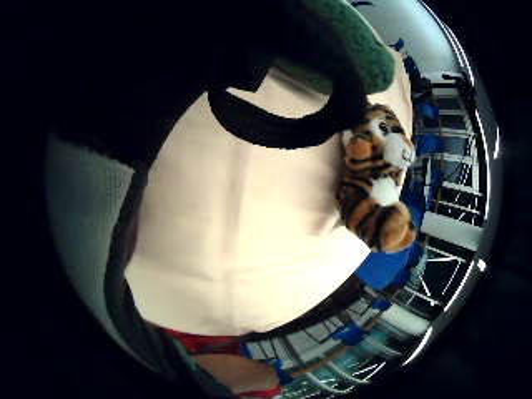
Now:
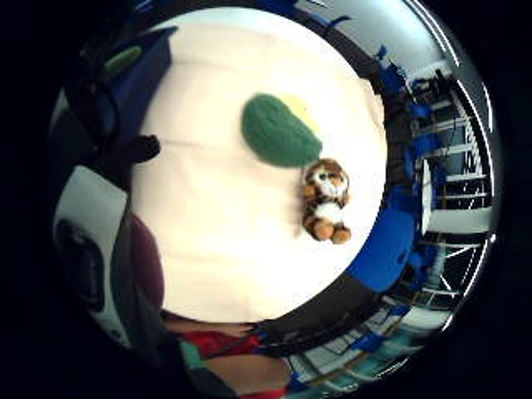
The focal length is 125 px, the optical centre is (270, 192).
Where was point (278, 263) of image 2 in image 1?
[282, 273]
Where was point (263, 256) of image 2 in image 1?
[259, 265]
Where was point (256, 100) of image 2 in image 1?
out of view
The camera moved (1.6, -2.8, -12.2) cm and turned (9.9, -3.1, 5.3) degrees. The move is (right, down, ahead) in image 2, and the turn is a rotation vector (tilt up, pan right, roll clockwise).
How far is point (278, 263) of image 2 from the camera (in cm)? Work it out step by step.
Same point in image 1: (282, 273)
Lens distortion: too large to triangulate
Depth ≈ 23.9 cm
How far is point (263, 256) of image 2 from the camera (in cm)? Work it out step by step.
Same point in image 1: (259, 265)
Lens distortion: too large to triangulate
Depth ≈ 22.8 cm
